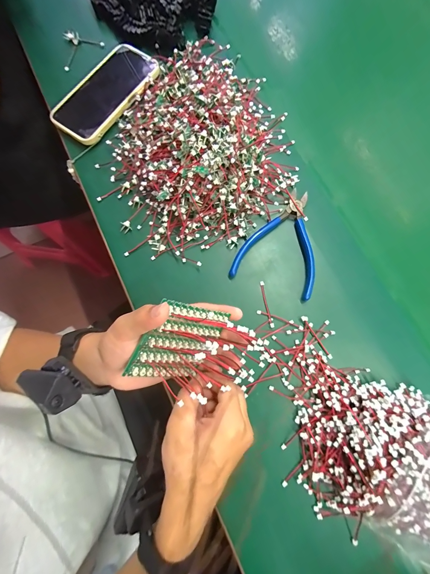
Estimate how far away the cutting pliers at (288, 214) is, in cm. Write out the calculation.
Edges: (305, 192), (305, 302)
True span parallel to the image plane ≈ 14.2 cm
Span in the image = 302 - 192 = 110 px
Focal length ≈ 270 px
Distance from the camera = focal length · true span / span in the image = 270 · 14.2 / 110 = 34.9 cm
